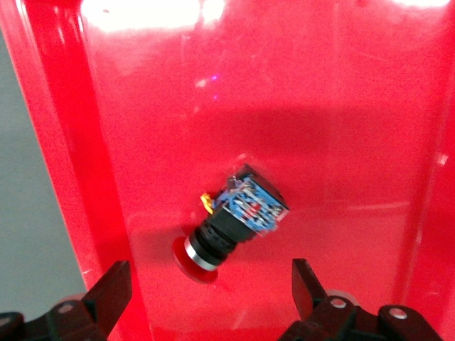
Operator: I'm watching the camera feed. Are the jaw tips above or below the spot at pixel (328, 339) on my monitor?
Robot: above
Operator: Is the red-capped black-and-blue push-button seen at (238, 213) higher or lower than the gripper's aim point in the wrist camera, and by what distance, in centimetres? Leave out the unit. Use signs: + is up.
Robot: +3.9
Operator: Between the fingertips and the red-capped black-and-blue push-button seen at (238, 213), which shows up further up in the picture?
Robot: the red-capped black-and-blue push-button seen at (238, 213)
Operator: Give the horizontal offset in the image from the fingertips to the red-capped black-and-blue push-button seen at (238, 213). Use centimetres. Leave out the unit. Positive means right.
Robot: +1.5
